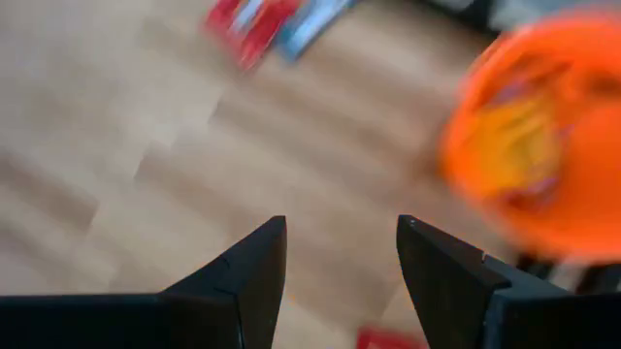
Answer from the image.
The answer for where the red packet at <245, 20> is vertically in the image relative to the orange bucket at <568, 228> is up.
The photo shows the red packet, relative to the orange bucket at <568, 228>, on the left.
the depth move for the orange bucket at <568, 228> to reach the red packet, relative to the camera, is farther
